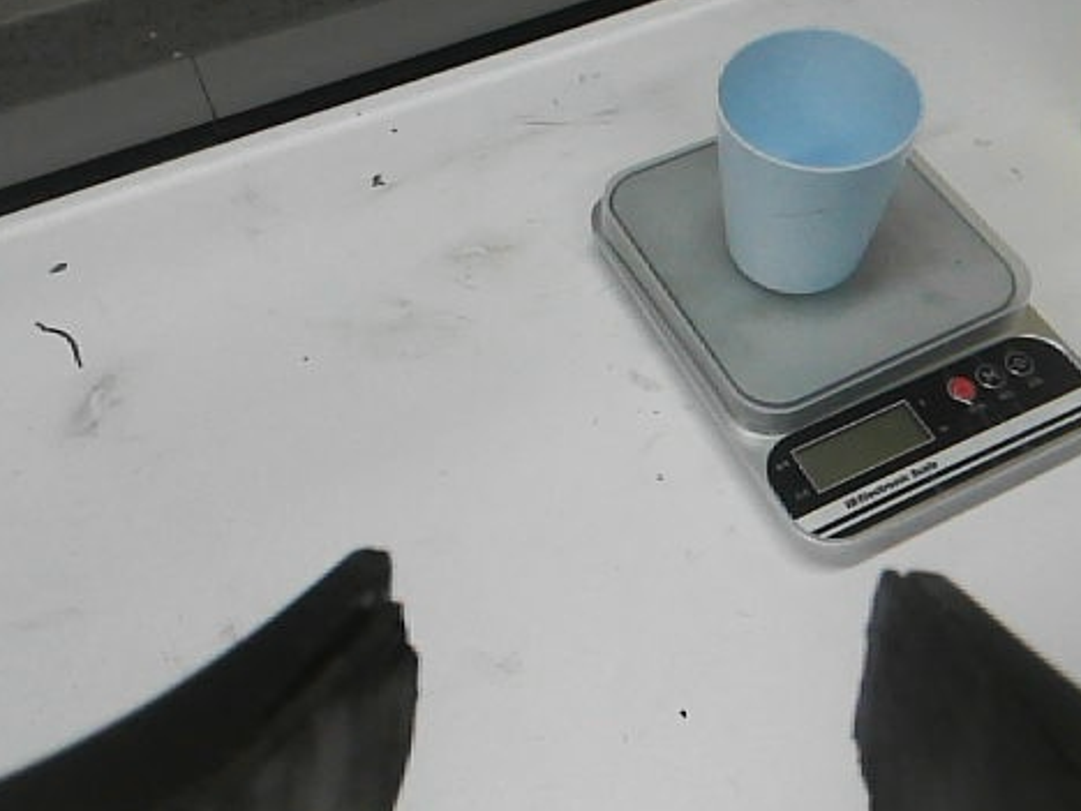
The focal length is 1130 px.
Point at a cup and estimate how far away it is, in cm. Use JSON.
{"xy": [818, 105], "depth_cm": 44.9}
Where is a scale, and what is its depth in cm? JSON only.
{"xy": [883, 400], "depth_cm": 45.1}
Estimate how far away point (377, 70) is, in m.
0.591
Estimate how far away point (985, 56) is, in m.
0.612
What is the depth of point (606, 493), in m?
0.451
